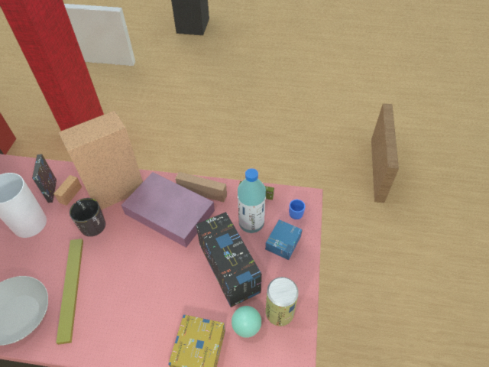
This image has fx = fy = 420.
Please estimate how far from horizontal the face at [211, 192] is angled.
around 90 degrees
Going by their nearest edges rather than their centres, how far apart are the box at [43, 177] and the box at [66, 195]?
around 1.8 centimeters
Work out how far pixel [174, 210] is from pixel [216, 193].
around 12.4 centimeters
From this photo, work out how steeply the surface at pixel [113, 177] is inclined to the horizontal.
around 90 degrees
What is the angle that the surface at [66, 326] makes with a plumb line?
around 89 degrees
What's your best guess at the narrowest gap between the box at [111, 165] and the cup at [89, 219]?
around 0.8 centimeters
